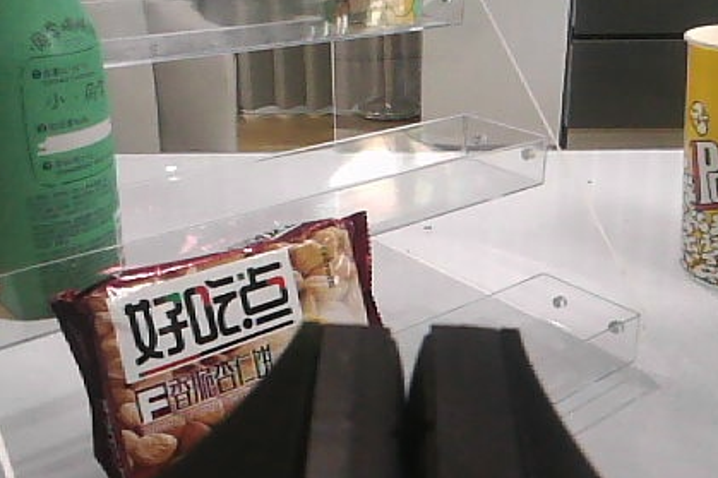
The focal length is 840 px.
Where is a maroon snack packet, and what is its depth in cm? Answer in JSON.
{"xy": [172, 340], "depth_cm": 33.5}
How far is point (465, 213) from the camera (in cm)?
76.1
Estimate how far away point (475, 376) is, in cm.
9.8
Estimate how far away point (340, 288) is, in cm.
38.6
